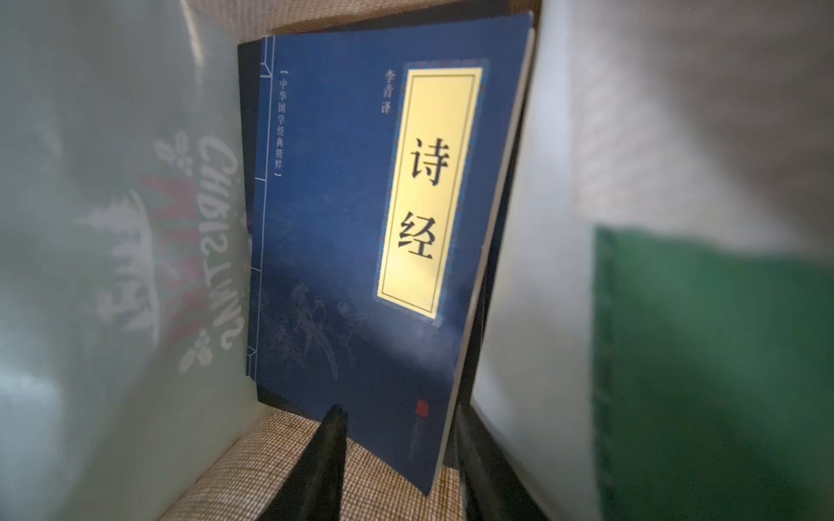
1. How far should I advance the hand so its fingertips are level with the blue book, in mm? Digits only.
58
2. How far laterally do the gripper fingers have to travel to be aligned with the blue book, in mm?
left by 8
